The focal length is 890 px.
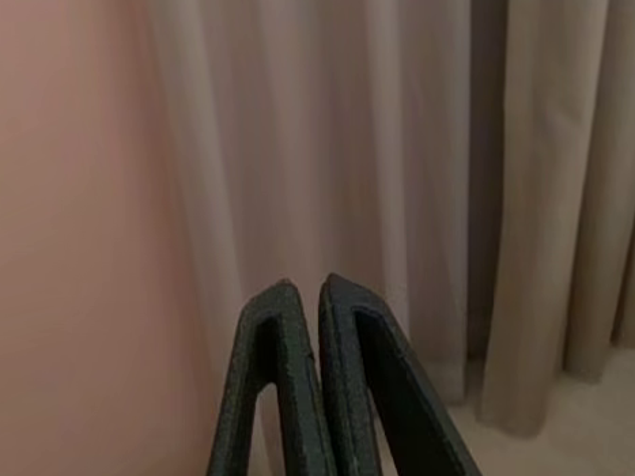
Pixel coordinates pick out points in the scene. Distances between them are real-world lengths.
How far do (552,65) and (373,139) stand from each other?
0.28 m

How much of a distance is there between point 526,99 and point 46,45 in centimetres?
65.2

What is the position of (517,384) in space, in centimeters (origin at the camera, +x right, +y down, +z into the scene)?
(34.9, 26.2, 157.1)

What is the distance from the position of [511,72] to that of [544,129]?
0.297 ft

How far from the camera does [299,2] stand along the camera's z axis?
1036 mm

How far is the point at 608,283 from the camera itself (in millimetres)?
1640

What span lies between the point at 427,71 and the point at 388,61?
0.411 feet

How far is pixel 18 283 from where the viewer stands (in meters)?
1.14

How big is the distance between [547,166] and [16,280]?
0.76m

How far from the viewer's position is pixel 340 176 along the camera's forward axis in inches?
46.44

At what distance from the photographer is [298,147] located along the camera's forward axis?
3.555ft

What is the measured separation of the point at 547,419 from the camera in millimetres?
1671

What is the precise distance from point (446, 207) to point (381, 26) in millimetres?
367

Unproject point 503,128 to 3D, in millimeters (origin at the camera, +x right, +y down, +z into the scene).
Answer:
(279, -163, 1406)

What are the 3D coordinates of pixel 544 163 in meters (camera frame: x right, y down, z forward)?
(0.318, -0.101, 1.306)

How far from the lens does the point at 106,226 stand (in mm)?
1172

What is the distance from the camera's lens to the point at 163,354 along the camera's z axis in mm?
1338

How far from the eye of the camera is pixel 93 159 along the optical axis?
1123 millimetres
